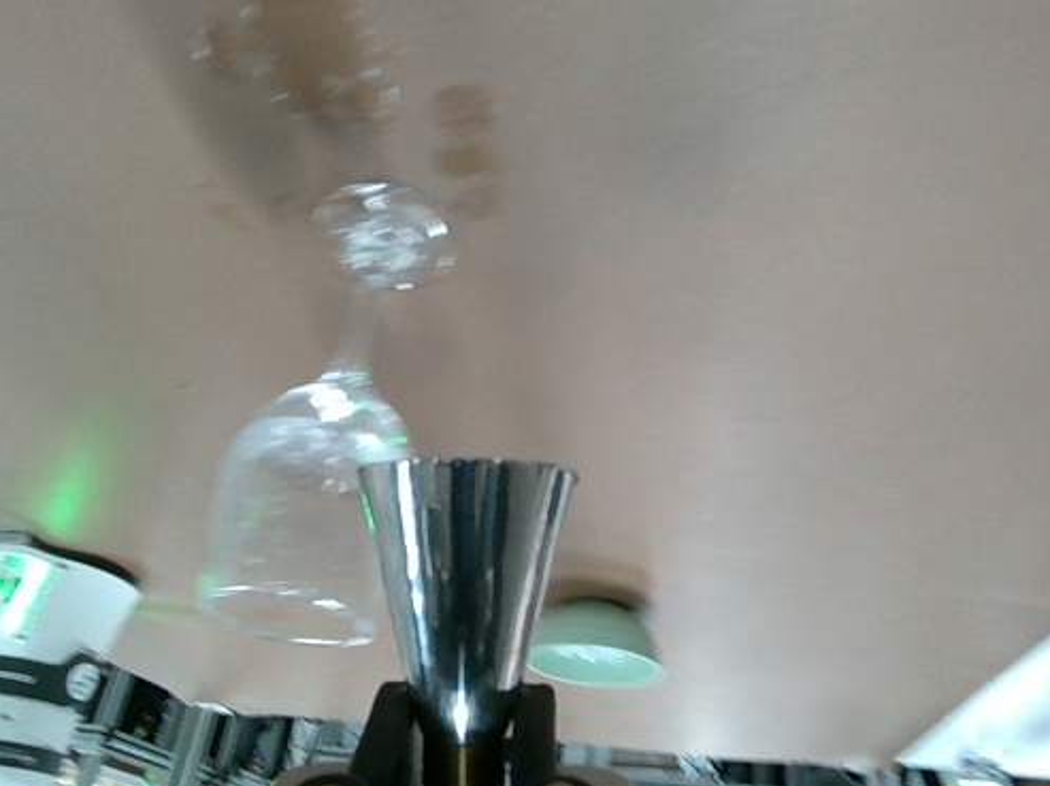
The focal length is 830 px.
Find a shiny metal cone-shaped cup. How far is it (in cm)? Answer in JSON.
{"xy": [469, 529], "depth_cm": 13.4}
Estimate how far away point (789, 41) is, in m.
0.29
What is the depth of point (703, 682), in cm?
101.5
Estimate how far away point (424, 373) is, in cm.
50.4
